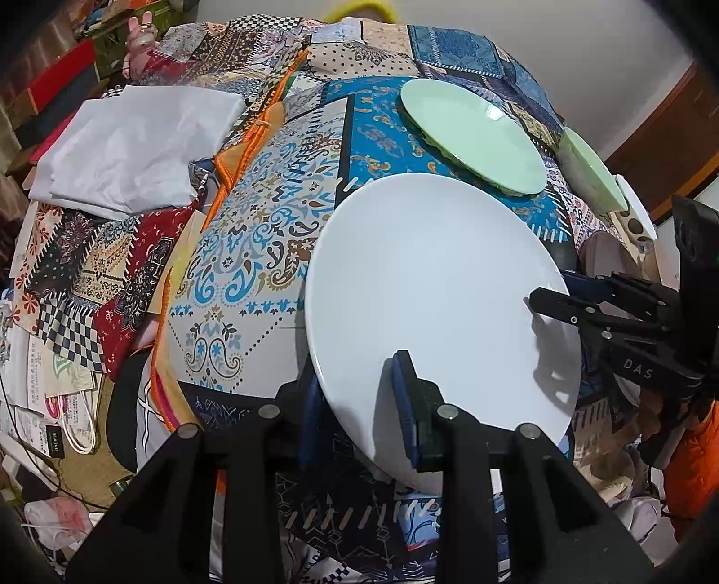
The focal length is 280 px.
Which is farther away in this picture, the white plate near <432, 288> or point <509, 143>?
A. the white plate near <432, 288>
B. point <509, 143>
B. point <509, 143>
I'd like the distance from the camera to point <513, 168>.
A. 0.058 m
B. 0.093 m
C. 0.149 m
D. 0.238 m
D. 0.238 m
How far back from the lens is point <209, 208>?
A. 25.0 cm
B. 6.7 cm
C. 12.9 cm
A. 25.0 cm
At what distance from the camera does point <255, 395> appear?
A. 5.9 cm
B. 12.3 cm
B. 12.3 cm
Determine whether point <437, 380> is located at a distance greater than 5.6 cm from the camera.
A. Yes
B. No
A. Yes
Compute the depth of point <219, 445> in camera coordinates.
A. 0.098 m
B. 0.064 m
B. 0.064 m
